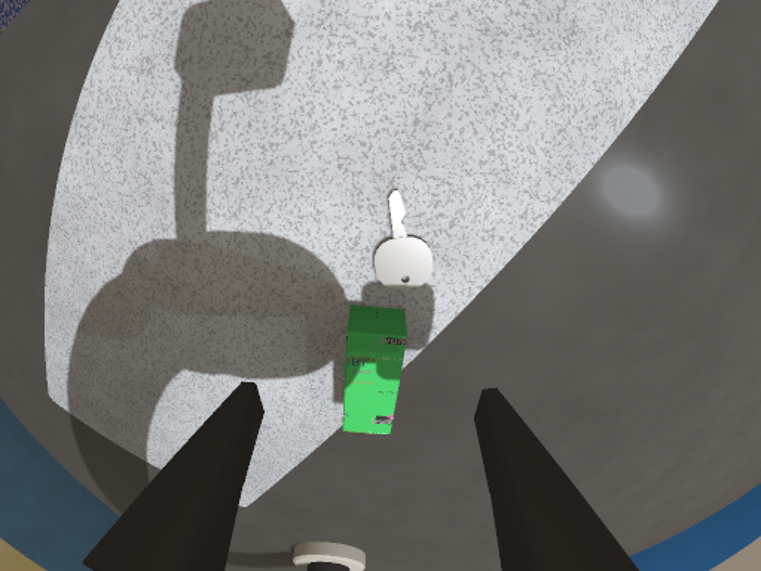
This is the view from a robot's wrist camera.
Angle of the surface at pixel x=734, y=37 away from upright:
90 degrees
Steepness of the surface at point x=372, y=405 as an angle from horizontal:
0 degrees
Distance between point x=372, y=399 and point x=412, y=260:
0.07m
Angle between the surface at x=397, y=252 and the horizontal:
0 degrees
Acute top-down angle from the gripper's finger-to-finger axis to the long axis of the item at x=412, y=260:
82 degrees
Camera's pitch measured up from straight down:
30 degrees
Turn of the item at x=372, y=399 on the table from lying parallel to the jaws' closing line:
86 degrees
